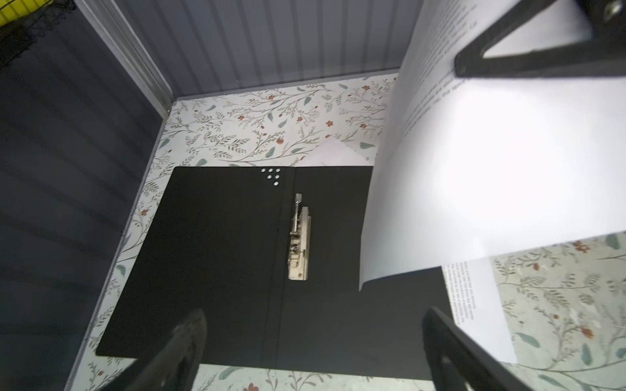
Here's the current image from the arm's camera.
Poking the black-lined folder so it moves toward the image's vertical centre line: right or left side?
Left.

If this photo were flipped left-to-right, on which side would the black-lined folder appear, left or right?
Right.

